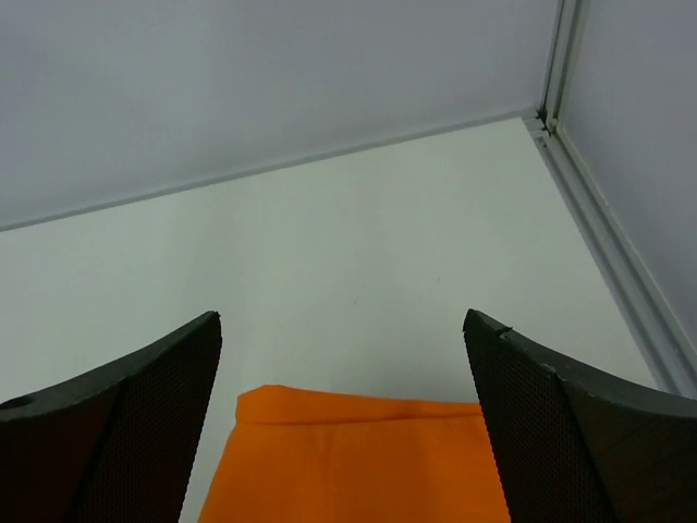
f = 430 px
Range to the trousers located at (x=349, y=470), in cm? 31.1 cm.
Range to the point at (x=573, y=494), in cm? 8.0 cm.
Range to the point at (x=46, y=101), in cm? 62.8 cm.
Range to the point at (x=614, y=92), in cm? 51.0 cm.
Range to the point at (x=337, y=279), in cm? 55.6 cm.
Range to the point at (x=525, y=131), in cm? 64.2 cm.
